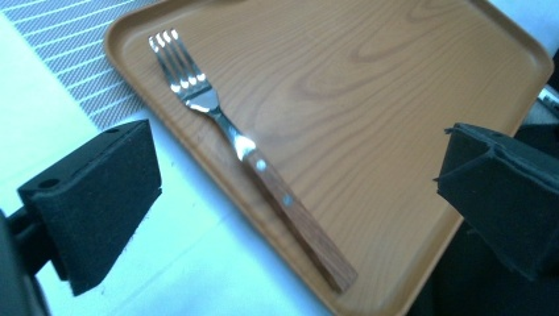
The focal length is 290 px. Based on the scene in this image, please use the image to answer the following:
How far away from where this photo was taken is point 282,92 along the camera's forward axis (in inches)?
8.60

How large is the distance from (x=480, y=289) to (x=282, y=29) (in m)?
0.249

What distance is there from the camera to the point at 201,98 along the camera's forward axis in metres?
0.197

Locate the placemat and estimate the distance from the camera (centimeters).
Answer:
(65, 40), 19.5 centimeters

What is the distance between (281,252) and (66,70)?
182mm

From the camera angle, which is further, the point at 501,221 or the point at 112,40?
the point at 112,40

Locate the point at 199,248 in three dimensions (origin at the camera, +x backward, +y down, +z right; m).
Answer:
(-0.164, 0.052, -0.046)

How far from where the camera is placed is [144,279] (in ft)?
0.492

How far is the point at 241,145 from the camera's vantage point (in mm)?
188

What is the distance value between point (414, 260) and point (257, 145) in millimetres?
129

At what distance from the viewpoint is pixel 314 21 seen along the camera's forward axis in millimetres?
259

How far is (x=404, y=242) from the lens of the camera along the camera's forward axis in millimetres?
193

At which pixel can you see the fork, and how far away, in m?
[257, 163], 0.187 m

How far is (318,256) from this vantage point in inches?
6.83

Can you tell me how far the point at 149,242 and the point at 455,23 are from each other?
36.8 cm

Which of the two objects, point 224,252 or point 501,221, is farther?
point 224,252

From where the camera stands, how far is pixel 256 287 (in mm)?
162

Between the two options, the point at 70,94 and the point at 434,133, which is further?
the point at 434,133

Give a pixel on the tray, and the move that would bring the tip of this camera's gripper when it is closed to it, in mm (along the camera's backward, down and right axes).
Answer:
(382,84), offset (-141, -59, 85)

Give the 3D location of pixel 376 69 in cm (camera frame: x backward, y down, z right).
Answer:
(-25.4, -7.9, 8.6)
